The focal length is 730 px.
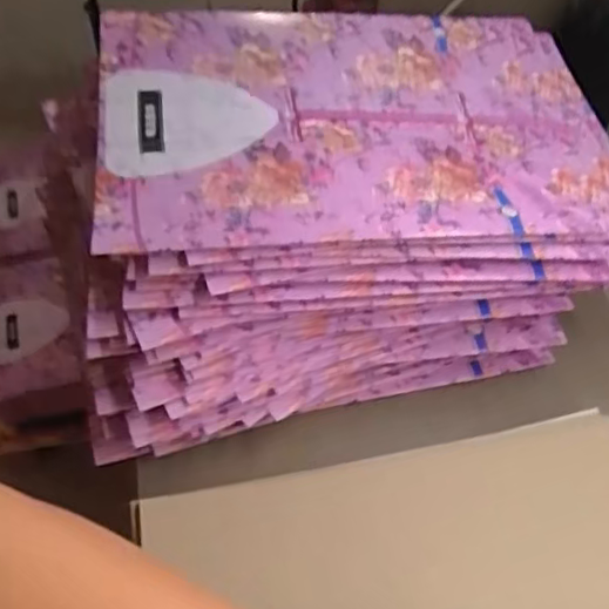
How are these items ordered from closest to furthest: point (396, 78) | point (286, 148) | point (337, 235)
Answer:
point (337, 235), point (286, 148), point (396, 78)

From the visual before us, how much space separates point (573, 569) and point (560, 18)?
0.633 meters

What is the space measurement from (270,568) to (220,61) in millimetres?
442

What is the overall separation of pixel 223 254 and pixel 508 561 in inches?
13.15

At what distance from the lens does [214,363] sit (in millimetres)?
559

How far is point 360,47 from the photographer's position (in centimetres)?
68.2

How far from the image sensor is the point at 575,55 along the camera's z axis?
84.8 centimetres

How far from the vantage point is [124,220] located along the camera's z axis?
54.1 cm

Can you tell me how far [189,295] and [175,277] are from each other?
0.017 meters

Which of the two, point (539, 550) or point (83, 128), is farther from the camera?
point (83, 128)

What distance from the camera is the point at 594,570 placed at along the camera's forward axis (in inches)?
22.25

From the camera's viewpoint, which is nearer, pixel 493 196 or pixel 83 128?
pixel 493 196

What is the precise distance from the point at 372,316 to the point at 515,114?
24.4cm

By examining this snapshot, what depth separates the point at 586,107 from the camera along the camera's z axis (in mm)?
721

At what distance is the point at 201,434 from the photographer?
22.94 inches

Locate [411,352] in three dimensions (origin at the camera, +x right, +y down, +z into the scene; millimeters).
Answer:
(92, 42, 623)

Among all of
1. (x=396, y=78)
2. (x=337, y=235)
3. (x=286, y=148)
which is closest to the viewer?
(x=337, y=235)

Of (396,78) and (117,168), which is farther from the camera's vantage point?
(396,78)

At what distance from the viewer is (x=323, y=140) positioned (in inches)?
23.92

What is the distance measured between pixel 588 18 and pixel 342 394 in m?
0.520

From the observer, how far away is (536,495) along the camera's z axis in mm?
579

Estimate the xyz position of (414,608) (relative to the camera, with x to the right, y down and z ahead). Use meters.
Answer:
(0.087, 0.241, 0.569)

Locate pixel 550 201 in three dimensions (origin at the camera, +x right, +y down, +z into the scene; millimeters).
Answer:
(202, -85, 585)
